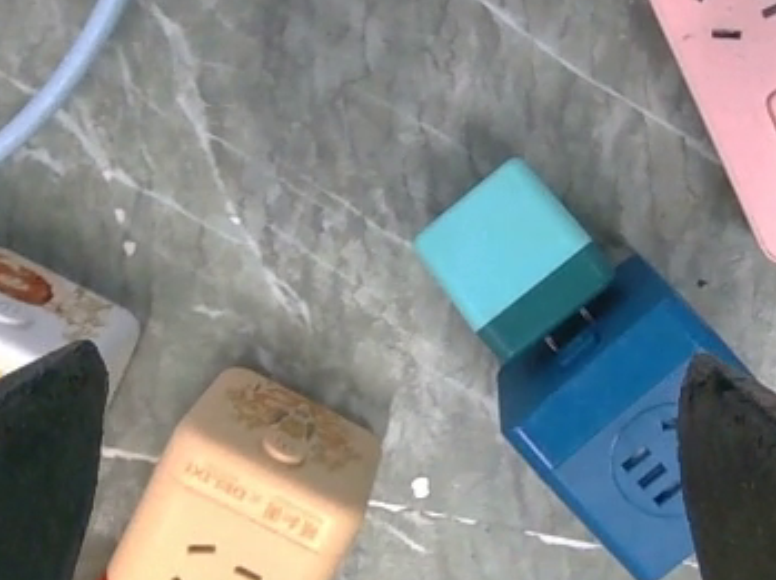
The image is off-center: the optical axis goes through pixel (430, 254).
- The camera defines the axes x right, y down, z forward. What's the position of the cube sockets relative to it in centimeters?
= -4.7, 6.9, 25.6
- Please state where the dark blue cube socket is relative to the camera as three numbers (x, y, z) in centimeters, using axes x right, y down, z forward.
= 4.7, 4.4, 24.5
- Tell me the x, y and z of the teal plug as seen from the camera, in centimeters, with x right, y down, z forward.
= 2.1, -0.1, 26.5
